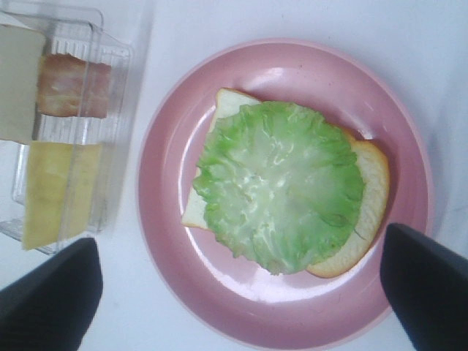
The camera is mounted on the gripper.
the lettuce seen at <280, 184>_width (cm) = 11.2
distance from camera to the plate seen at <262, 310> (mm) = 274
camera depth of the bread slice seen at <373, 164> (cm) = 22.2
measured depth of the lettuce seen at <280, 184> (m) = 0.239
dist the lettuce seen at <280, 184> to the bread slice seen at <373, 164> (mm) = 58
